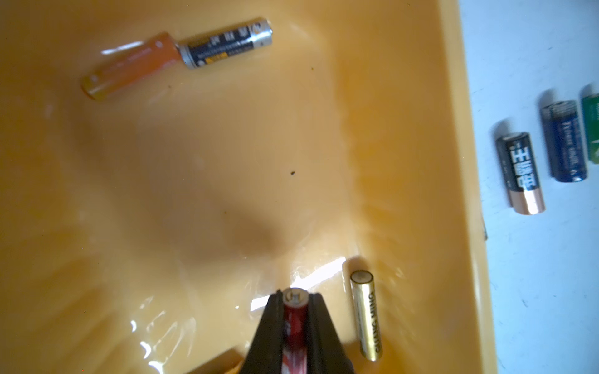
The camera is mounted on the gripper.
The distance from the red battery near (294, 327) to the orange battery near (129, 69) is 0.12 m.
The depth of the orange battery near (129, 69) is 0.09 m.
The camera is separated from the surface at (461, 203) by 0.06 m.
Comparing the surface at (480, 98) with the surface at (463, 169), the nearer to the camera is the surface at (463, 169).
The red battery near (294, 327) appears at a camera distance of 0.08 m.
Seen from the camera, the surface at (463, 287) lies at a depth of 0.07 m.
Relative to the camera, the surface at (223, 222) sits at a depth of 0.11 m.
